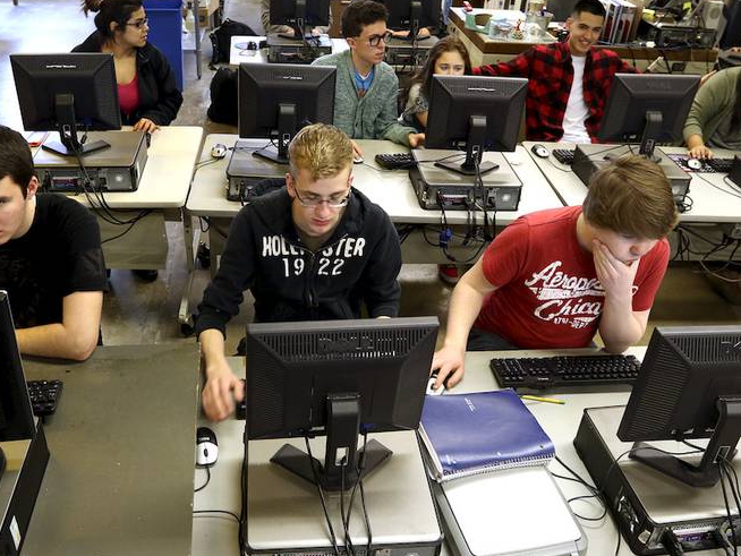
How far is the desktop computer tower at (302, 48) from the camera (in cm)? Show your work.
Endpoints: (266, 49), (331, 49)
Physical size ≈ 39.8 cm
Size in the image = 331 - 266 = 65 px
Focal length ≈ 690 px
Depth = focal length × physical size / size in the image = 690 × 39.8 / 65 = 422.5 cm
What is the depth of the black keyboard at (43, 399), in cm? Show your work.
Endpoints: (44, 379), (44, 417)
Physical size ≈ 7.8 cm
Size in the image = 417 - 379 = 38 px
Depth = focal length × physical size / size in the image = 690 × 7.8 / 38 = 141.6 cm
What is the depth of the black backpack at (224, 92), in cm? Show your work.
Endpoints: (223, 66), (222, 124)
Physical size ≈ 40.8 cm
Size in the image = √((223 - 222)² + (124 - 66)²) = 58 px
Depth = focal length × physical size / size in the image = 690 × 40.8 / 58 = 485.4 cm
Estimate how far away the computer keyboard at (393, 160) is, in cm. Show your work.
Endpoints: (375, 162), (415, 160)
Physical size ≈ 16.4 cm
Size in the image = √((415 - 375)² + (162 - 160)²) = 40 px
Depth = focal length × physical size / size in the image = 690 × 16.4 / 40 = 282.9 cm
